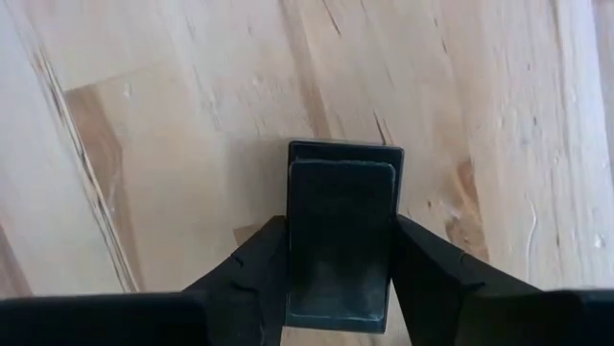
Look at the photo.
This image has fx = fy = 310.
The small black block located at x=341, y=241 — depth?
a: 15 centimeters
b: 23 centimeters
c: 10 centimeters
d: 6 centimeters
c
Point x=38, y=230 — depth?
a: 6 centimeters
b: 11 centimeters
b
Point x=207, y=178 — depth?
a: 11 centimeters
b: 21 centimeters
a
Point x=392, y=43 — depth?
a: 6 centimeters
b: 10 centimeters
b
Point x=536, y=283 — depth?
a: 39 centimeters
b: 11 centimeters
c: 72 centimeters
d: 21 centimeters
b
